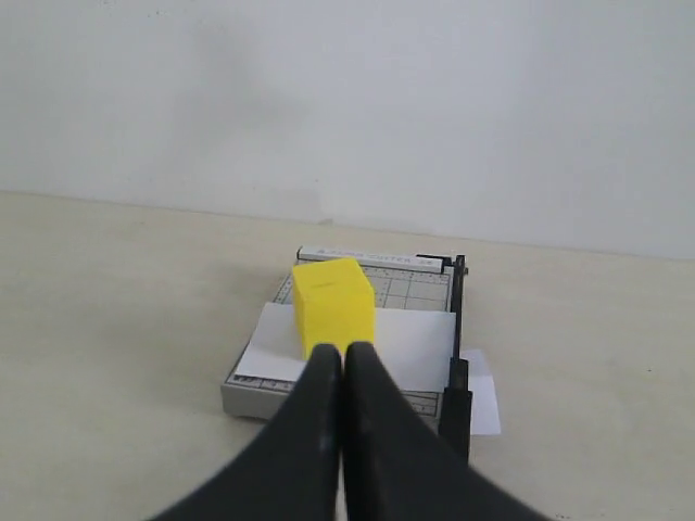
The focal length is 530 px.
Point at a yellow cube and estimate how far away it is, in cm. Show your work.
Pixel: (331, 290)
Edges: (295, 312), (374, 301)
Span in the image = √((374 - 295)² + (312 - 301)²) = 80 px
Physical span ≈ 6.8 cm
Distance from the camera = focal length · physical span / span in the image = 530 · 6.8 / 80 = 45.0 cm
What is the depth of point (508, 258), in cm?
66.9
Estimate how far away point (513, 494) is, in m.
0.385
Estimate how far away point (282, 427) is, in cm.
8.1
